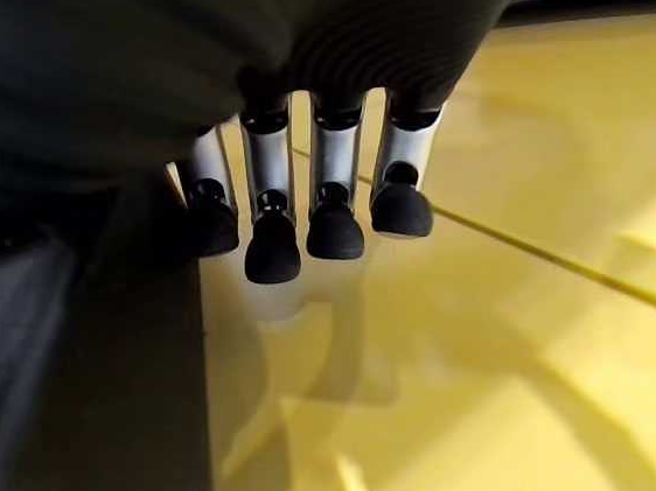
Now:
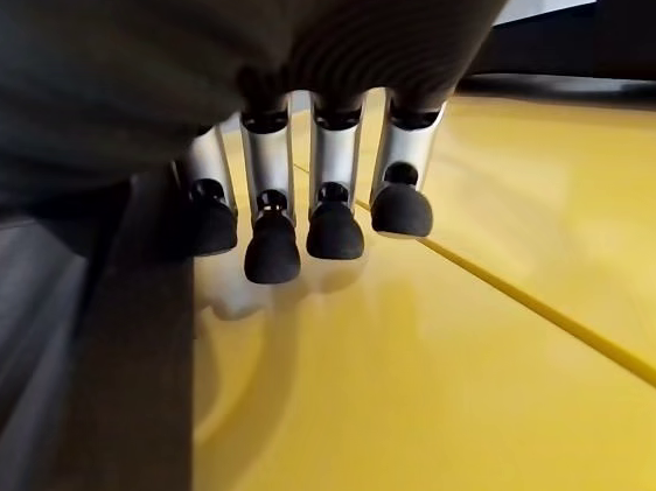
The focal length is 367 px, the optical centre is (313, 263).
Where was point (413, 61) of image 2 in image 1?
on the gripper
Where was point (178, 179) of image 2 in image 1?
on the gripper
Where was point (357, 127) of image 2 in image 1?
on the gripper
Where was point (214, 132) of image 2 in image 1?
on the gripper
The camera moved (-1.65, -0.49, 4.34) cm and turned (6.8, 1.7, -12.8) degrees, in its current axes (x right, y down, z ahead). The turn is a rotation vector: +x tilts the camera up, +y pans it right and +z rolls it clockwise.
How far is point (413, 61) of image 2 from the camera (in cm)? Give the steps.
In image 1: it moves with the camera, so can't triangulate
Depth ≈ 6.7 cm
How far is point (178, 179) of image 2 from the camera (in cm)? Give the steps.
In image 1: it moves with the camera, so can't triangulate
Depth ≈ 10.5 cm
